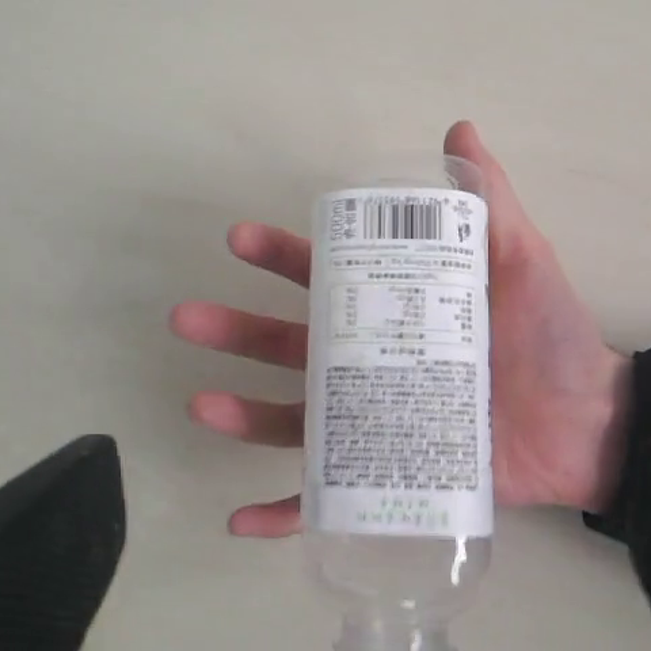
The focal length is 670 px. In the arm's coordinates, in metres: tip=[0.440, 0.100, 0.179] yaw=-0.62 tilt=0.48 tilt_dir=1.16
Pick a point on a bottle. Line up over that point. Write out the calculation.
Bottle: pixel (403, 381)
Where the gripper would land: (387, 451)
Offset right in the picture: about 0.004 m
Offset up in the picture: about 0.017 m
Picture right, in the arm's axes = (cos(yaw), sin(yaw)) = (cos(-0.62), sin(-0.62)) = (0.814, -0.581)
Picture up, in the arm's axes = (-sin(yaw), cos(yaw)) = (0.581, 0.814)
Move = offset right * picture right + offset up * picture up = 0.004 * (0.814, -0.581) + 0.017 * (0.581, 0.814) = (0.013, 0.012) m
Goal = tip + move = (0.440, 0.100) + (0.013, 0.012) = (0.453, 0.112) m
Length of the move = sqrt(0.013^2 + 0.012^2) = 0.018 m
Already lined up (within 0.02 m)? 0.018 < 0.02, so yes
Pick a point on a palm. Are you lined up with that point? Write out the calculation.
Palm: pixel (548, 395)
Where the gripper would land: (387, 451)
Offset right in the picture: about 0.049 m
Offset up in the picture: about 0.012 m
Picture right, in the arm's axes = (cos(yaw), sin(yaw)) = (cos(-0.62), sin(-0.62)) = (0.814, -0.581)
Picture up, in the arm's axes = (-sin(yaw), cos(yaw)) = (0.581, 0.814)
Move = offset right * picture right + offset up * picture up = 0.049 * (0.814, -0.581) + 0.012 * (0.581, 0.814) = (0.047, -0.019) m
Goal = tip + move = (0.440, 0.100) + (0.047, -0.019) = (0.487, 0.081) m
Length of the move = sqrt(0.047^2 + (-0.019)^2) = 0.051 m
Lined up (within 0.02 m)? 0.051 >= 0.02, so no
